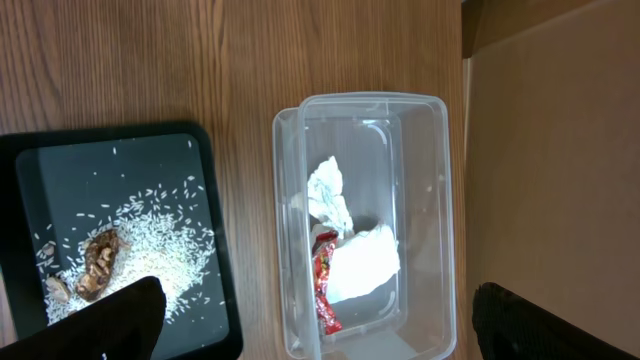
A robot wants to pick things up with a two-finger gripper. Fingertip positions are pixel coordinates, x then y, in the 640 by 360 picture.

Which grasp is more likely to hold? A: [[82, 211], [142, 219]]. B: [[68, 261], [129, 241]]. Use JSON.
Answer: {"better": "B", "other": "misses"}

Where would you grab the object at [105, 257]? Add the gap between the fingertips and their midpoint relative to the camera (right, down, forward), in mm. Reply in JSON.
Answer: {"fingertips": [[64, 261], [133, 266]], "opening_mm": 61, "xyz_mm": [-227, 85, 329]}

